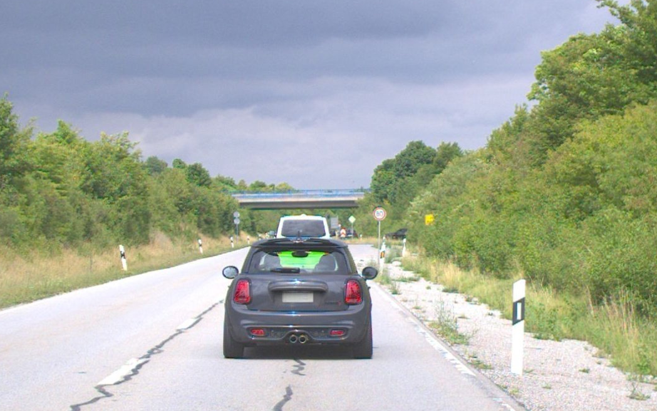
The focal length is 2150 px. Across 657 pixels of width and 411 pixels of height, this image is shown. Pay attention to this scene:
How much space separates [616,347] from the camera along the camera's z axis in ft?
100

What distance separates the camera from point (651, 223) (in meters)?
38.4

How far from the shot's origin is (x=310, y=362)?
79.4 ft

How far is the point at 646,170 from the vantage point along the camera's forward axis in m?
44.1

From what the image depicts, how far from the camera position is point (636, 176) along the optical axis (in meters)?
43.8

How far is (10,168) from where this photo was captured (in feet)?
260

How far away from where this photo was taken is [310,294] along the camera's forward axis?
78.3 feet

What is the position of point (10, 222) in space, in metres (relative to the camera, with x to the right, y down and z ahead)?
(-10.46, 0.55, 70.55)

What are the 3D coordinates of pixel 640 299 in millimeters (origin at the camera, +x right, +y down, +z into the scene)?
(4809, 1436, 33012)

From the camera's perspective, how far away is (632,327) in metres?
32.5

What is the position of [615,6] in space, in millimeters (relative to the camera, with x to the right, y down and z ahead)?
(7862, -5415, 58909)

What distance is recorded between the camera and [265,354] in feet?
83.8
